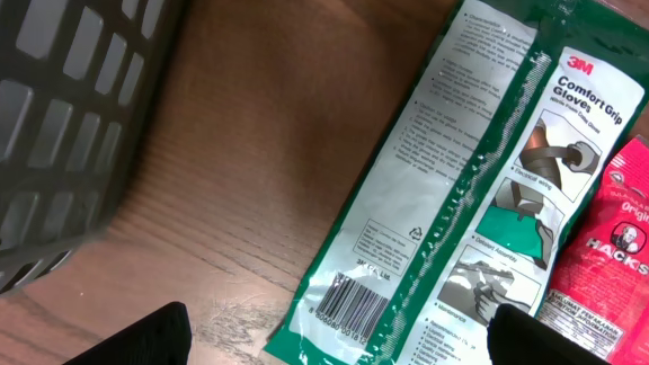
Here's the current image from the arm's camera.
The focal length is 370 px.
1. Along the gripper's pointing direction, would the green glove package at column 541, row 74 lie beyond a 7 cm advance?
Yes.
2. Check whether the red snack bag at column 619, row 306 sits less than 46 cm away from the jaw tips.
Yes.
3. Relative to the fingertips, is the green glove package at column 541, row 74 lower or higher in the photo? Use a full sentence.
The green glove package at column 541, row 74 is higher in the photo.
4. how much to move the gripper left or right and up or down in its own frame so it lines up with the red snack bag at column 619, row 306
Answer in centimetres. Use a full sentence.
The sideways and vertical offset from the gripper's axis to the red snack bag at column 619, row 306 is 16.4 cm to the right and 7.9 cm down.
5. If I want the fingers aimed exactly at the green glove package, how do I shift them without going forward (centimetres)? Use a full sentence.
Lining up the fingers on the green glove package means moving them 12.8 cm to the right and 4.0 cm up.
